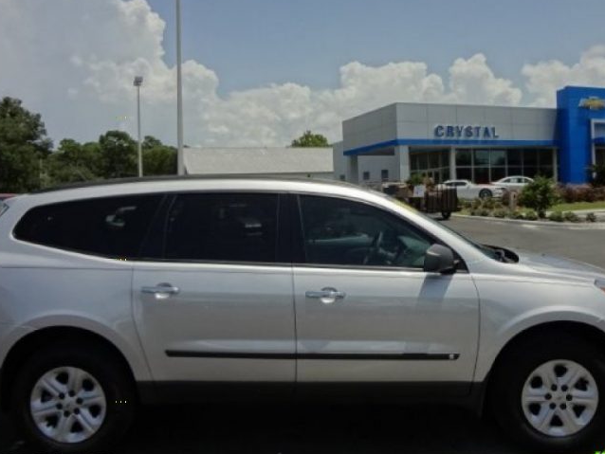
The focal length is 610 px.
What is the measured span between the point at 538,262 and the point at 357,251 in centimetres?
143

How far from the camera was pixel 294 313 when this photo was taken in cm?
381

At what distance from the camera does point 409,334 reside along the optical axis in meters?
3.84

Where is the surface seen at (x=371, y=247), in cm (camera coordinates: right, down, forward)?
(46, 14, 403)

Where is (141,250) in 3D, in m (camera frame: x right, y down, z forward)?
(-1.05, 0.15, 3.98)

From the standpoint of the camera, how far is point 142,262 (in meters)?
3.94

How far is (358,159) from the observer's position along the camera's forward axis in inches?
1834

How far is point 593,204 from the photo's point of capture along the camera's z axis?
104ft

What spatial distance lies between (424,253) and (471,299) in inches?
16.6

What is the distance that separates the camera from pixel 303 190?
4147 mm

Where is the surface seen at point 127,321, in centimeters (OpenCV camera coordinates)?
(-110, 60, 385)

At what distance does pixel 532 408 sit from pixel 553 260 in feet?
4.00

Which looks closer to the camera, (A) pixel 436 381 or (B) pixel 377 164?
(A) pixel 436 381

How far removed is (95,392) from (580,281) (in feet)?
10.7

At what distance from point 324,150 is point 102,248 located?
69066 millimetres

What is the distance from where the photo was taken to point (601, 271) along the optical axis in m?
4.49

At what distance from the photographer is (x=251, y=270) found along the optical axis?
3879 millimetres

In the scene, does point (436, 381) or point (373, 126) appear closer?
point (436, 381)

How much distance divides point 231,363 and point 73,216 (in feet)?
4.85

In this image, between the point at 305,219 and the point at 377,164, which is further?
the point at 377,164

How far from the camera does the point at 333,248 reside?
13.2 feet
